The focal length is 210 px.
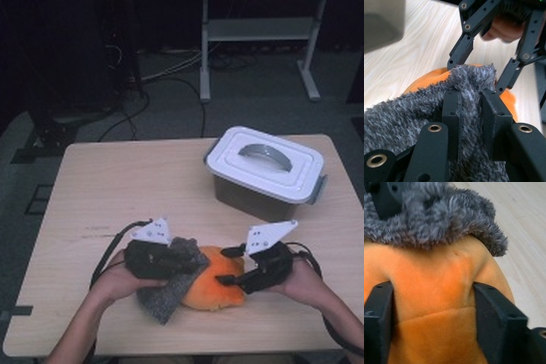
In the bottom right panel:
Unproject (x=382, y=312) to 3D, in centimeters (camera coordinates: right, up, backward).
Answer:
(-2.4, -1.3, -6.7)

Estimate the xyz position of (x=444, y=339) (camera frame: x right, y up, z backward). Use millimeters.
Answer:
(-4, -27, -85)

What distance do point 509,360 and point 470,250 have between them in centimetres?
5.3

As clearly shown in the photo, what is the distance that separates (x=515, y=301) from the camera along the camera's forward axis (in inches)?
9.12

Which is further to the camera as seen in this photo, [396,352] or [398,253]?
[398,253]

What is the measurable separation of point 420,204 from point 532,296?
187 mm

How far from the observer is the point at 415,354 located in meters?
0.084

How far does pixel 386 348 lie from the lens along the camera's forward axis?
0.071 meters

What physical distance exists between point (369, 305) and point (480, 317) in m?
0.045

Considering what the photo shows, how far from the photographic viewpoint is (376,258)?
0.305 ft

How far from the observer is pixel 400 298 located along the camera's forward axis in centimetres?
8.5

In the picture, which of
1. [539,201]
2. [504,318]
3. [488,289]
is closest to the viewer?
[504,318]

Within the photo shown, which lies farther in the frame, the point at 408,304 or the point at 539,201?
the point at 539,201

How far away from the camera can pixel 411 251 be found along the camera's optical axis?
10.4 cm

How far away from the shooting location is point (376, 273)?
0.297ft

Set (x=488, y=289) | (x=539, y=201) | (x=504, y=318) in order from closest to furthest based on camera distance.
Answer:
(x=504, y=318) → (x=488, y=289) → (x=539, y=201)

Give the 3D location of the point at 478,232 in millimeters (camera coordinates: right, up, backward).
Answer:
(12, 23, -127)

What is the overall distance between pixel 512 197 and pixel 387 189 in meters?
0.318

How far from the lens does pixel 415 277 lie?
0.309 feet

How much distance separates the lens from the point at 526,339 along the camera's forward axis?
2.81 inches

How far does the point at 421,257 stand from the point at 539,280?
0.623ft

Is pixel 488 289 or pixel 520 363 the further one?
pixel 488 289

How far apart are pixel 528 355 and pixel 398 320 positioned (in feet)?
0.159
